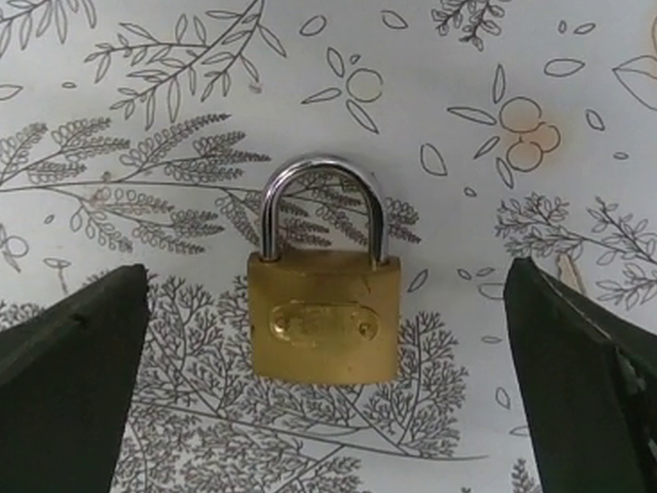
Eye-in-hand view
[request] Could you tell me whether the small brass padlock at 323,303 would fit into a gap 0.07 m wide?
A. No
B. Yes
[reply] B. Yes
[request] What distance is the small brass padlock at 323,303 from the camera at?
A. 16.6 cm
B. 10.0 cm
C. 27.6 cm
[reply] A. 16.6 cm
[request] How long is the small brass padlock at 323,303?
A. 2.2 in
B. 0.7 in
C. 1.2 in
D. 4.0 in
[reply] A. 2.2 in
